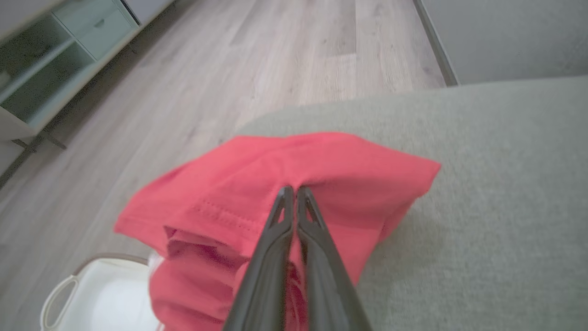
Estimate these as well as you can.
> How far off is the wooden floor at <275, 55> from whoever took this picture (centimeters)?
111 cm
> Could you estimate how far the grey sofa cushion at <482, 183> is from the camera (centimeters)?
15 cm
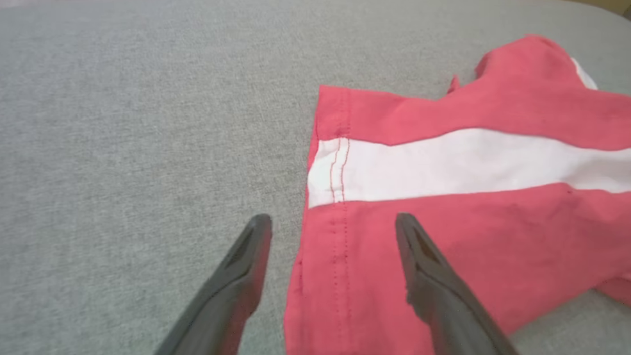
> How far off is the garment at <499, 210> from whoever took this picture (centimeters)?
12 cm
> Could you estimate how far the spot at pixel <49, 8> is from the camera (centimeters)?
23 cm
